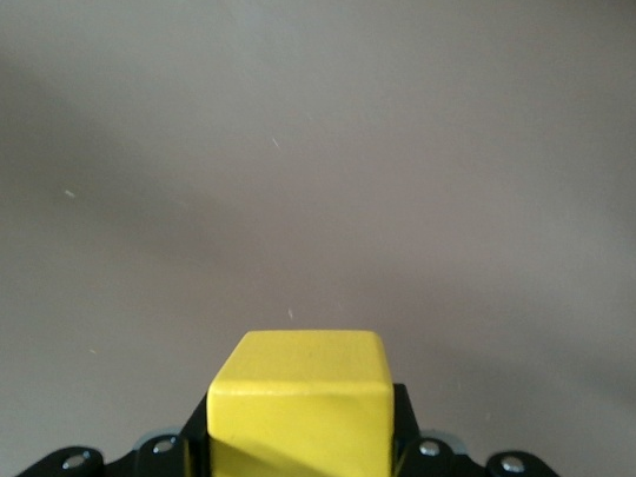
The estimated depth of the yellow block at pixel (298, 423) from the camera is 0.120 meters.
Relative to the camera, the point at (104, 313) sits at a depth of 0.420 meters.
From where the picture was taken, the point at (521, 78) is about 0.330 meters away.
Comparing the point at (199, 251) and the point at (591, 245), the more distant object is the point at (199, 251).
The z-distance from the camera to the point at (311, 201) is 0.371 meters.
